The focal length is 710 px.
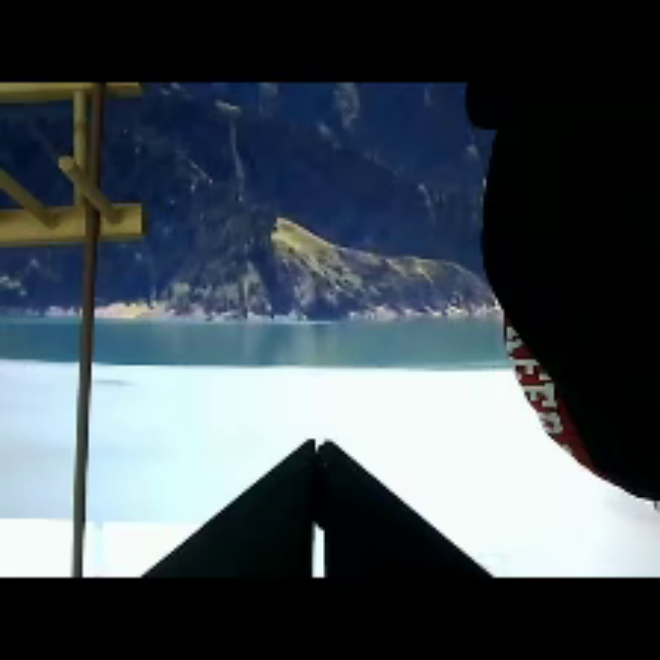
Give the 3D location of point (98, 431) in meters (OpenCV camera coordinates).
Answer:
(-0.128, 0.055, 0.433)

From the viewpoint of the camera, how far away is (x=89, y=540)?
0.42 metres

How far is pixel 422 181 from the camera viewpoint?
462 millimetres

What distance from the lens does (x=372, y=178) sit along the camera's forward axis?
463 mm

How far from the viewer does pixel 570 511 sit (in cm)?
41.6

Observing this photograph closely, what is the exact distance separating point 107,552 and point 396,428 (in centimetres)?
18.8

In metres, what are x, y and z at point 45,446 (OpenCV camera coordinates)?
(-0.161, 0.064, 0.435)

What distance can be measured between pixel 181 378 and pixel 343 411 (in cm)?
10.2

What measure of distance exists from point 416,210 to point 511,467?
0.563ft

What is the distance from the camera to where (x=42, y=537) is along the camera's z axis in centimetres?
42.6

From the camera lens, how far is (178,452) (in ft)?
1.42

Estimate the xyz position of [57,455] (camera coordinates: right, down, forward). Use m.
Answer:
(-0.154, 0.069, 0.434)

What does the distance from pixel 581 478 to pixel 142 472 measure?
26.3cm

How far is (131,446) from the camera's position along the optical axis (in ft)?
1.42

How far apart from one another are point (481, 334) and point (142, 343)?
21.2 cm

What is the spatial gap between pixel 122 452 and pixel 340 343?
149 mm

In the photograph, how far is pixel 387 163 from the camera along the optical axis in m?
0.46

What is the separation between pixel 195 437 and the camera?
1.421ft
